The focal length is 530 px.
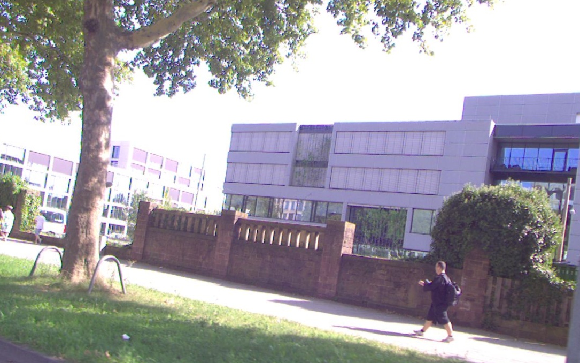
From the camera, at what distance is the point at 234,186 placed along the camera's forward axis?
65.7 meters

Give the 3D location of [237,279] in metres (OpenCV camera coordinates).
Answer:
(-1.93, 3.45, 19.14)

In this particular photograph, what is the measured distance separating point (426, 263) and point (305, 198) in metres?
43.8

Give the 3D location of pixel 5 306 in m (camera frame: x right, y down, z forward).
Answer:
(-3.85, 1.63, 7.22)

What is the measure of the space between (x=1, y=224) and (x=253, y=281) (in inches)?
389

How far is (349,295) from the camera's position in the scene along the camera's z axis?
650 inches

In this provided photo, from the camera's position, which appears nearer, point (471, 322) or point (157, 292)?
point (157, 292)

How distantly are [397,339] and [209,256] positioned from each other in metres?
11.3

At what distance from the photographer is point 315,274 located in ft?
57.1

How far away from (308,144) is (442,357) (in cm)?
5334

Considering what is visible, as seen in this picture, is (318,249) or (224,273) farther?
(224,273)

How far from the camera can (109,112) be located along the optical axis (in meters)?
10.8

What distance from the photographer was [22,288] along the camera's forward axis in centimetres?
912

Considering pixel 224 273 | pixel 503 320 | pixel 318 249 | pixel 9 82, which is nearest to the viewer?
pixel 503 320

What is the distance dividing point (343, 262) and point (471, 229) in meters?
4.29

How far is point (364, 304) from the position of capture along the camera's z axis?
52.7 ft

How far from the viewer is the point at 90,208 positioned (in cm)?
1045

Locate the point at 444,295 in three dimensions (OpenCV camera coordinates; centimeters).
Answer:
(332, 233, 1096)

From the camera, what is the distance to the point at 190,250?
2088 cm

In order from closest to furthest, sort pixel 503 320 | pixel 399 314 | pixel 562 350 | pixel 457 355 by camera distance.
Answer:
pixel 457 355
pixel 562 350
pixel 503 320
pixel 399 314

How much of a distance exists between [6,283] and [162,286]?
5.45 meters

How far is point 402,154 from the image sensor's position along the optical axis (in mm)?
53927

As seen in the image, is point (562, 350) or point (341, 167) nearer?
point (562, 350)
